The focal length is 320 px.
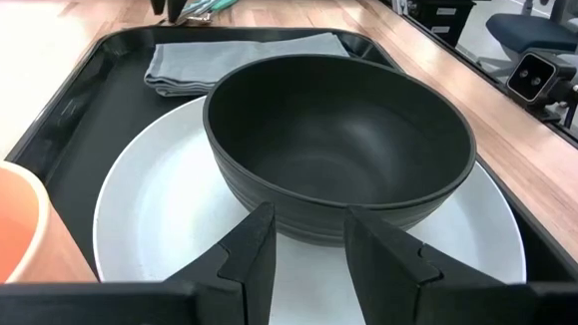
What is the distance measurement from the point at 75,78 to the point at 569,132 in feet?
1.70

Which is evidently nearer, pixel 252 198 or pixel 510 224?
pixel 252 198

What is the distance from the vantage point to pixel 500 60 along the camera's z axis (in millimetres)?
1951

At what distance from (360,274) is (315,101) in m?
0.18

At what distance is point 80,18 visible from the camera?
1.635ft

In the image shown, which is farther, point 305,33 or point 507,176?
point 305,33

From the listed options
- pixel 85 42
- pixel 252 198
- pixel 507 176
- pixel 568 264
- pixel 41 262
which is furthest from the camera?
pixel 85 42

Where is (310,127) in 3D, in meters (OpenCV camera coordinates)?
(0.017, -0.027, 0.251)

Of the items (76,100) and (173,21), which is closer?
(76,100)

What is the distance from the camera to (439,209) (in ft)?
0.78

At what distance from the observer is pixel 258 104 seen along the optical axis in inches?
8.98

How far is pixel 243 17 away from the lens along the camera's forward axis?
1.783ft

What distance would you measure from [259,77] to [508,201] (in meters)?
0.20

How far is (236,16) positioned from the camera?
54.1 centimetres

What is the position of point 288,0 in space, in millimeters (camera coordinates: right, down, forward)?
(-2, -317, 626)

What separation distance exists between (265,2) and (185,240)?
54.0 cm

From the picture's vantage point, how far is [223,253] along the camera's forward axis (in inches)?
2.71

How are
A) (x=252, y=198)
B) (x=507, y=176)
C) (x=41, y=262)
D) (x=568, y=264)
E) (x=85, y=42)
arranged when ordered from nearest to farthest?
(x=41, y=262) < (x=252, y=198) < (x=568, y=264) < (x=507, y=176) < (x=85, y=42)

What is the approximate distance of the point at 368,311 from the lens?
0.276 ft

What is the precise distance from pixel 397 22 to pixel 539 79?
0.29 meters

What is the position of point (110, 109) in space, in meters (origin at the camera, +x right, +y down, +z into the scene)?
(-0.182, -0.054, 0.322)

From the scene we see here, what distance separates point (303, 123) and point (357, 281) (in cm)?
17.2

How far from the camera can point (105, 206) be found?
19.2cm
